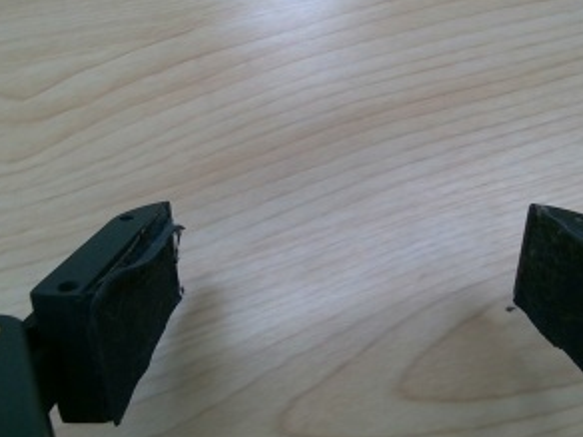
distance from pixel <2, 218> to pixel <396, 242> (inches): 4.3
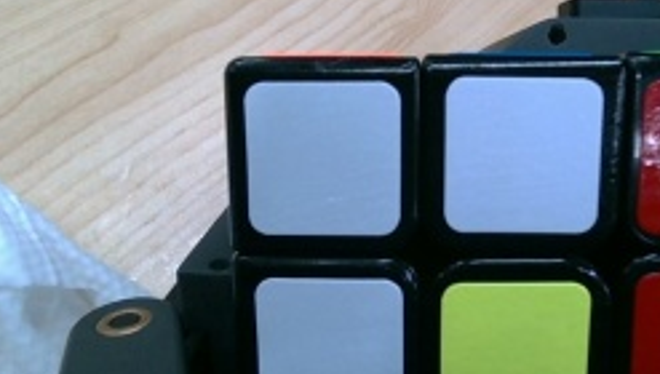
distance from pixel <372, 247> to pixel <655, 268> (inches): 1.3
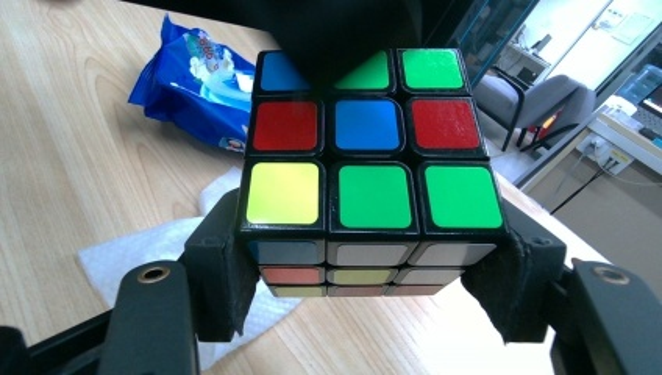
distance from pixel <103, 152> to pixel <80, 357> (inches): 7.5
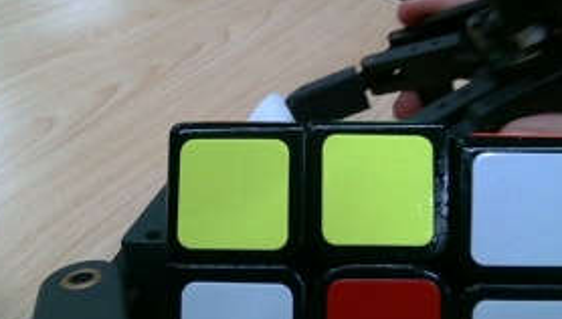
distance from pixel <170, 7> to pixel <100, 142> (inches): 7.2
